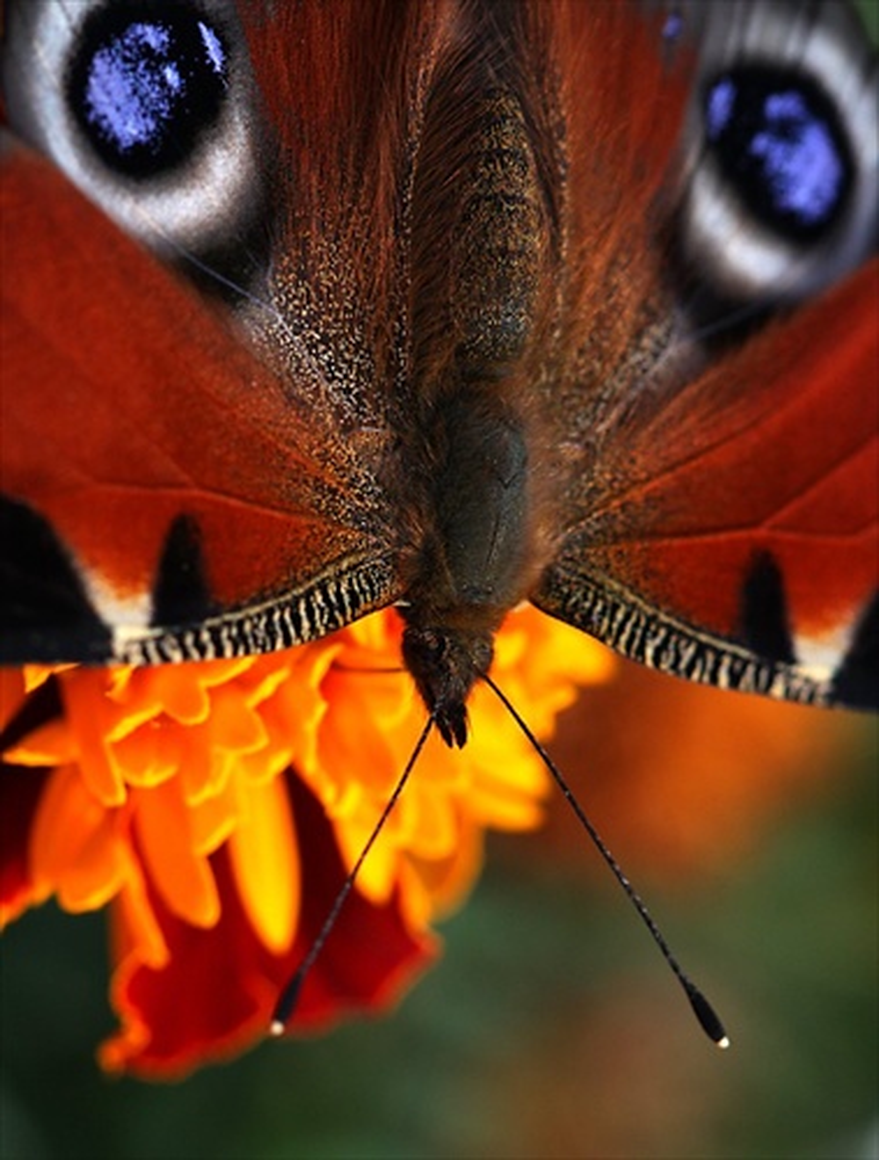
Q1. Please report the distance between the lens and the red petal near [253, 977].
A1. roughly 9.8 cm

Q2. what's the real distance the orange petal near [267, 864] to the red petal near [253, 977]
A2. roughly 0.5 cm

